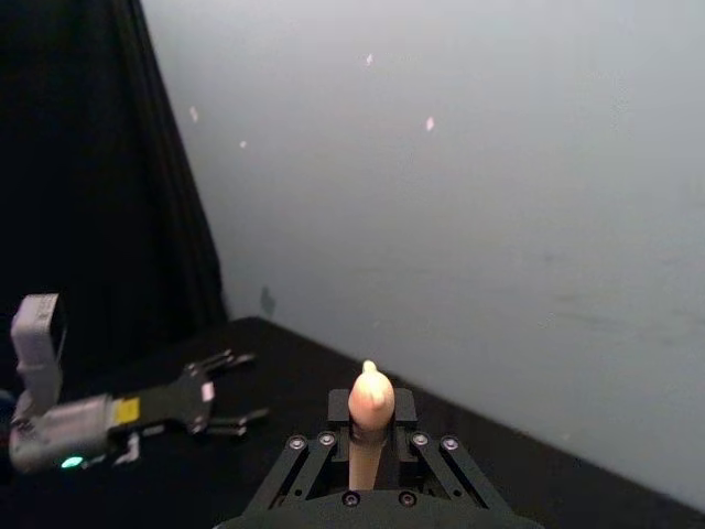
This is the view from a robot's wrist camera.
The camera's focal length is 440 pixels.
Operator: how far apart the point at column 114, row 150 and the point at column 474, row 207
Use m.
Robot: Straight line: 0.818 m.
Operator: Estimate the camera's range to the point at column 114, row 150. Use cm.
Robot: Depth: 93.5 cm.
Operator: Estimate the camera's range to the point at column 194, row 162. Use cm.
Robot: Close to 98.8 cm.
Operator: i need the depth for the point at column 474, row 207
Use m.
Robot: Estimated at 0.471 m.
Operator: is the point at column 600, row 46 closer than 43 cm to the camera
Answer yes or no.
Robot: yes
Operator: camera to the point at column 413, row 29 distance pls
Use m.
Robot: 0.458 m.
